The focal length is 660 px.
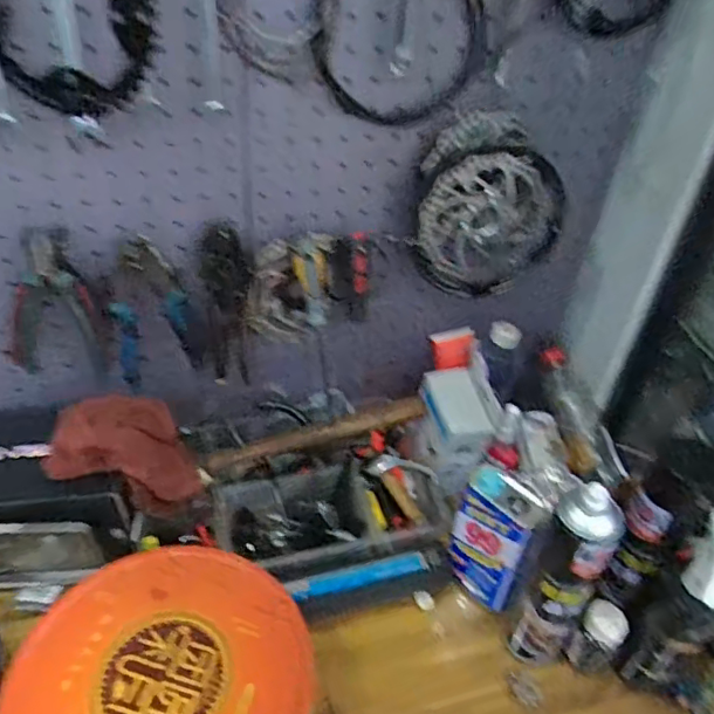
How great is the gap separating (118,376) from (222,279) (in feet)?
0.544

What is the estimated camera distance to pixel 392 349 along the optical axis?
92.0 cm

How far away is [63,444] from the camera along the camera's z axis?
0.669m

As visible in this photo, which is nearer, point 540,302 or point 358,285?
point 358,285

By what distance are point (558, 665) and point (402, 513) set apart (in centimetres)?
25.2

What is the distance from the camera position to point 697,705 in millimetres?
719

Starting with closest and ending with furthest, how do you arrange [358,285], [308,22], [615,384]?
1. [308,22]
2. [358,285]
3. [615,384]

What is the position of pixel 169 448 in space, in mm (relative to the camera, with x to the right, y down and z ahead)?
(-215, 105, 750)

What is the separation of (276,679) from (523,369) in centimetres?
57.0

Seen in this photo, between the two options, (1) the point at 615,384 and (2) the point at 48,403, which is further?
(1) the point at 615,384

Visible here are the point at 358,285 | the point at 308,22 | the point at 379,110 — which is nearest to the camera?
the point at 308,22

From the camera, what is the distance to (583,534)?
24.28 inches

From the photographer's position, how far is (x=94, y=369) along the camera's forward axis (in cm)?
75.9

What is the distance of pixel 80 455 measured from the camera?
26.69 inches

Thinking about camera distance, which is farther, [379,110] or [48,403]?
[48,403]

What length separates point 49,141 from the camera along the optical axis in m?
0.623

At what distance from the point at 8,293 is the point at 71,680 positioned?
1.319 feet

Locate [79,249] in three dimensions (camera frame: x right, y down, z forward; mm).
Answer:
(-292, -112, 687)

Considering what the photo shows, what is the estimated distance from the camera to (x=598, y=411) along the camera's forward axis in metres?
0.927

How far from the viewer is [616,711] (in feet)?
2.311

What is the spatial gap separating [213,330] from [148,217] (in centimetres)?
15.2

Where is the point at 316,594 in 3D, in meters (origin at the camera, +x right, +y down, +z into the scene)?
(-0.048, 0.281, 0.777)

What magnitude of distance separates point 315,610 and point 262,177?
498mm
